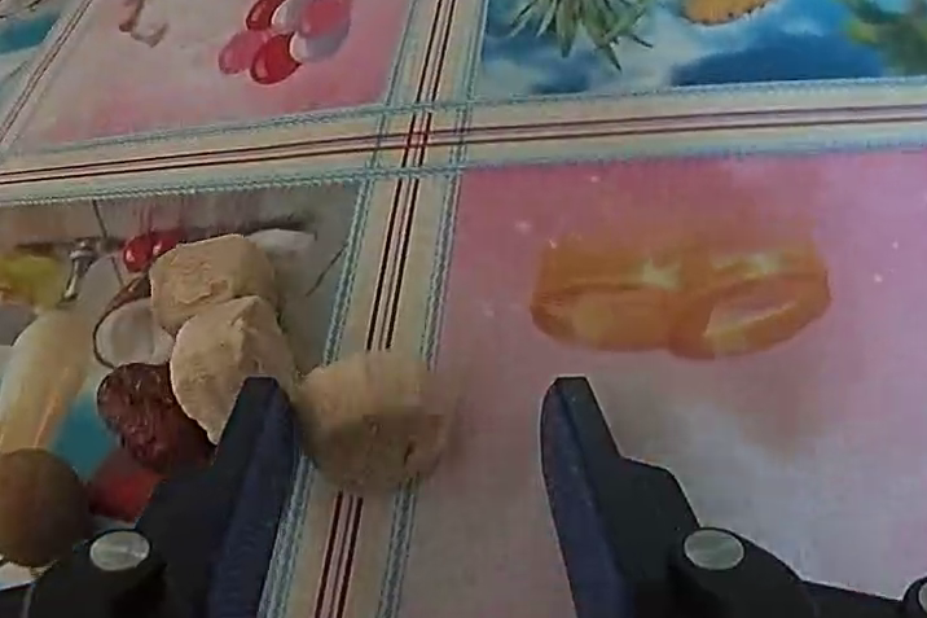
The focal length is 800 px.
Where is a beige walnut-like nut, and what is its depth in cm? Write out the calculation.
Position in the image: (233, 342)
Endpoints: (174, 398), (279, 328)
Span in pixels = √((279 − 174)² + (398 − 328)²) = 126 px
True span ≈ 2.2 cm
Depth = focal length × true span / span in pixels = 800 × 2.2 / 126 = 14.0 cm
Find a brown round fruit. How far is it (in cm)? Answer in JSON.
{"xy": [33, 512], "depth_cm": 12.4}
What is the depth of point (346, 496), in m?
0.13
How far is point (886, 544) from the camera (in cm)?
9.8
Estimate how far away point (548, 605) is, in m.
0.11
